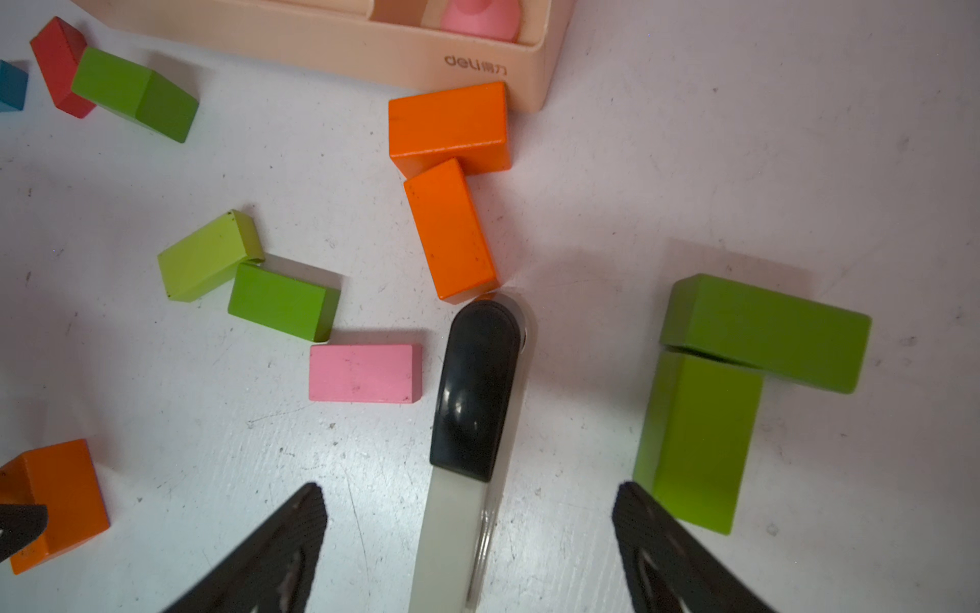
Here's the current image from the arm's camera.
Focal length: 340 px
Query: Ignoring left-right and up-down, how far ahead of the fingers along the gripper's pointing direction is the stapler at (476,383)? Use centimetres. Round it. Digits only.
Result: 4
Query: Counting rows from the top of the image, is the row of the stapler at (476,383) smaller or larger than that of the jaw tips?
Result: smaller
